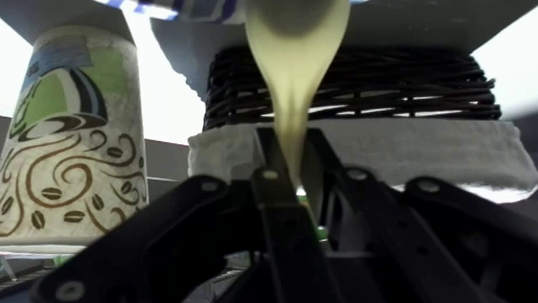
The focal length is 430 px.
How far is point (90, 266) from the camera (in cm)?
8.9
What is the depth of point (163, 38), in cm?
24.4
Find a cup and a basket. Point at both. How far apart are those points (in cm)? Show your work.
Cup: at (69, 191), depth ≈ 18.9 cm
Basket: at (384, 82), depth ≈ 23.8 cm
Gap in the image plane ≈ 16.6 cm
Depth gap = 23.8 − 18.9 = 4.9 cm
Straight-line distance = √(gap in the image plane² + depth gap²) = √(16.6² + 4.9²) = 17.3 cm
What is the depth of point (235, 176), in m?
0.20
